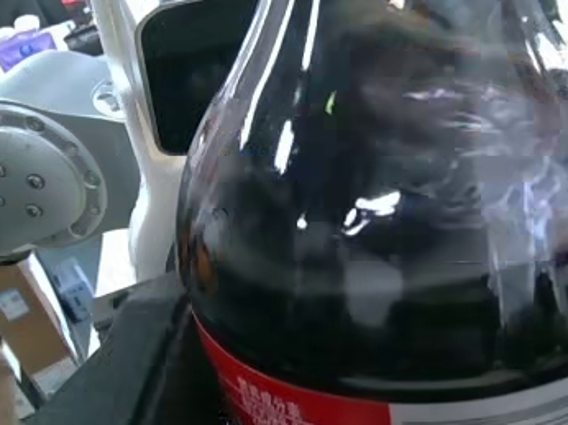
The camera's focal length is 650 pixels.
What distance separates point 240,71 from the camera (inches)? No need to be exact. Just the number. 3
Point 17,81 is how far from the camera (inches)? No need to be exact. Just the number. 9
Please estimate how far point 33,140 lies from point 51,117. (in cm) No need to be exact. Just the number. 1
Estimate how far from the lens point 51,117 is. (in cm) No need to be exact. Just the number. 21
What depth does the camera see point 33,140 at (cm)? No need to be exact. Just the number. 21
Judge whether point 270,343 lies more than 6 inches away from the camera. No.
